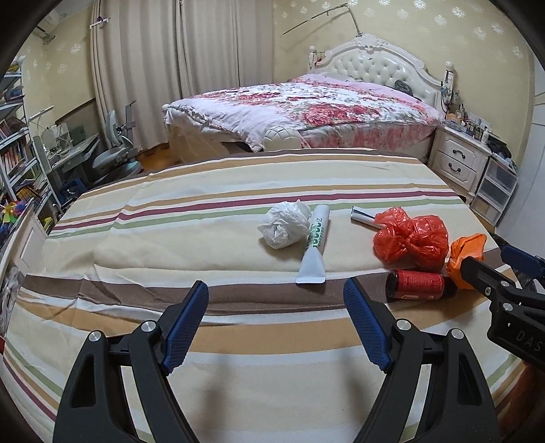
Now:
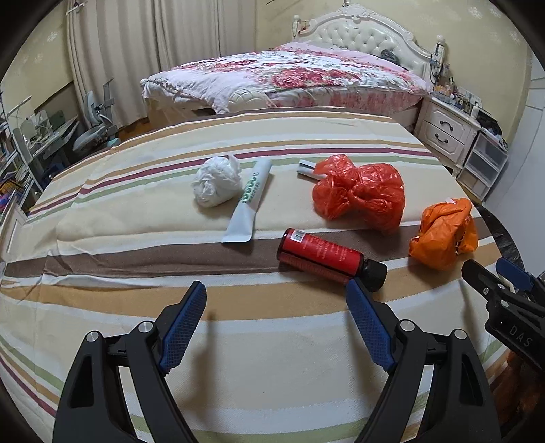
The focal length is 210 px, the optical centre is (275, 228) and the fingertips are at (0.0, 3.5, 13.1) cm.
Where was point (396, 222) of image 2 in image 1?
[442, 265]
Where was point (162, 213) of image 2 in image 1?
[228, 252]
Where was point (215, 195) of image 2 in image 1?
[286, 239]
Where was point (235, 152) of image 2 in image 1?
[289, 194]
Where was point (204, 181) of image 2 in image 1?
[276, 225]
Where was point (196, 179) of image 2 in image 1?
[266, 222]
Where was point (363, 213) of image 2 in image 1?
[416, 257]
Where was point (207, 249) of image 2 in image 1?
[283, 289]
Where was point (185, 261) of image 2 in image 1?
[261, 300]
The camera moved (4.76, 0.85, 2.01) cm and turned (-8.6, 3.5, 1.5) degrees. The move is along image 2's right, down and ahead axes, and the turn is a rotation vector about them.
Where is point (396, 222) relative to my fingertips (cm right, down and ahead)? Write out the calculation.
Match in image 1: (442, 265)
Lens distortion: too large to triangulate
Estimated depth: about 13.7 cm
Right of the camera: about 9.0 cm
Down from the camera: about -0.5 cm
Offset = (right, down, depth) - fingertips = (9.0, -0.5, 13.7) - (0.0, 3.5, 13.1) = (9.0, -4.0, 0.6) cm
Between the fingers? no
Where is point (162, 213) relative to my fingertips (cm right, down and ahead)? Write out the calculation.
Match in image 1: (228, 252)
Lens distortion: too large to triangulate
Estimated depth: about 17.4 cm
Right of the camera: about -10.4 cm
Down from the camera: about -1.4 cm
Offset = (right, down, depth) - fingertips = (-10.4, -1.4, 17.4) - (0.0, 3.5, 13.1) = (-10.4, -4.9, 4.3) cm
Between the fingers? no
